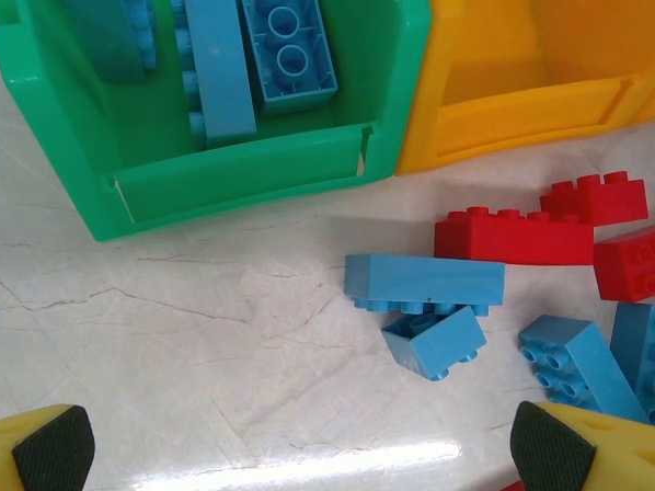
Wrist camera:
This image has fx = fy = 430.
Relative to the gripper's fingertips, which is closer, the red lego near x=615, y=202 or the green container near x=118, y=143?
The green container.
Down or up in the picture: which way must the long blue lego near x=569, y=351 go to end up at the red lego near x=615, y=202?
Up.
Right or left? Which way must the small blue lego near x=429, y=342 be moved for it to appear horizontally centred in the photo?
Left.
Must the gripper travel right to line up horizontally with the long blue lego near x=569, y=351, which stays where it is? Return a boolean.
True
From what you can see on screen, is the green container near x=118, y=143 up or down from the small blue lego near x=429, y=342?
Up.
